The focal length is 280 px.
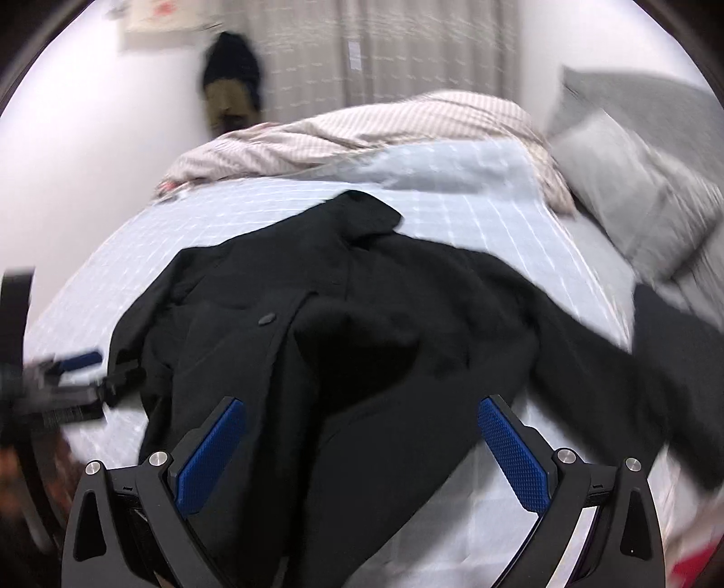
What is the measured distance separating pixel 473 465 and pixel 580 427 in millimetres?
131

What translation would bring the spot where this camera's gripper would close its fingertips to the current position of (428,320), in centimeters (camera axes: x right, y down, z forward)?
(7.6, -3.1, 21.1)

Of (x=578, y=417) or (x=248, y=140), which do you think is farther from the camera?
(x=248, y=140)

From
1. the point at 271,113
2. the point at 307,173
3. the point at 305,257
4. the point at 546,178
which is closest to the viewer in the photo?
the point at 305,257

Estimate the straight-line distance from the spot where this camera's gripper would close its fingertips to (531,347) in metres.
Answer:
0.237

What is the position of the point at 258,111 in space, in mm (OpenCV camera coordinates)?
(-933, -1782, 1800)

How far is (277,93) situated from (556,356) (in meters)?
2.570

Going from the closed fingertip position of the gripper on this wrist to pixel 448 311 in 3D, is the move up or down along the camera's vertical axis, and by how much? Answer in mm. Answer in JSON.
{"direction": "up", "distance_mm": 42}

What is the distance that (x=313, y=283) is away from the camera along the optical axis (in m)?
0.404

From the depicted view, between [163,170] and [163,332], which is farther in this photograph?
[163,170]

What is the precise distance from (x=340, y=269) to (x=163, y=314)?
29.4 cm

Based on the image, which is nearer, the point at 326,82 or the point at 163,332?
the point at 163,332

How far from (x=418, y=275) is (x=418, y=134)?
57.2cm

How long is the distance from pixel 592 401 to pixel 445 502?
0.196 metres

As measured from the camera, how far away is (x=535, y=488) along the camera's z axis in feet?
0.195

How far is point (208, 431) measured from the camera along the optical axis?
8.0 cm

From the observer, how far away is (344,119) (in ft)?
2.429

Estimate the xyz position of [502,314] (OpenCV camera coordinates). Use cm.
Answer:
(17.5, -0.3, 32.8)

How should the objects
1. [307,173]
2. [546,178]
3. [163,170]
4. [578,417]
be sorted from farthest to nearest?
[163,170] → [307,173] → [546,178] → [578,417]

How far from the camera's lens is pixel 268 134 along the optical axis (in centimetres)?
82.8

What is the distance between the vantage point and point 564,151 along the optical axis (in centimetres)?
62.5

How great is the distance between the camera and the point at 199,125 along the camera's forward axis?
1.573 meters

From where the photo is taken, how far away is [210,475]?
7.2 centimetres

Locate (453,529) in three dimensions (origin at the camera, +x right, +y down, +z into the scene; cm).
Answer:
(8.1, 19.7, 19.1)

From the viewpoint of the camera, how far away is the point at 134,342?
29.0 centimetres

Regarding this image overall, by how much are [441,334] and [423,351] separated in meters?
0.040

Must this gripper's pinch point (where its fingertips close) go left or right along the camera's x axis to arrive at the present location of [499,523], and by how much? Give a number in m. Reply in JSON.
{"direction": "right", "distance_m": 0.127}
